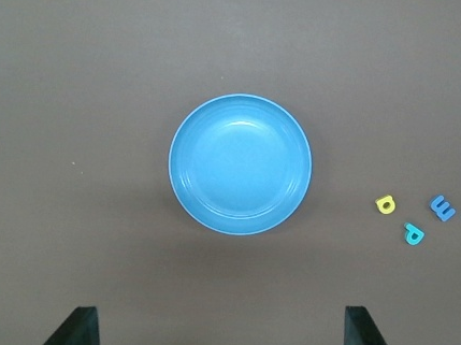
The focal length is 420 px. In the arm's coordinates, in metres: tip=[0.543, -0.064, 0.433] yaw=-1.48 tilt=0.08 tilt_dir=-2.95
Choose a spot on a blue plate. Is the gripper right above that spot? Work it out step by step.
Blue plate: at (240, 151)
Going straight down, the gripper lands at: (239, 152)
Error right in the image ≈ 0.000 m
Error up in the image ≈ 0.002 m
Image right, in the arm's axes = (cos(yaw), sin(yaw)) = (cos(-1.48), sin(-1.48)) = (0.091, -0.996)
Image up, in the arm's axes = (-sin(yaw), cos(yaw)) = (0.996, 0.091)
Move = error right × image right + error up × image up = 0.000 × (0.091, -0.996) + 0.002 × (0.996, 0.091) = (0.002, 0.000) m
Target = tip + move = (0.543, -0.064) + (0.002, 0.000) = (0.545, -0.064) m
Length of the move = √(0.002² + 0.000²) = 0.002 m
Lined up (within 0.02 m)? 0.002 < 0.02, so yes
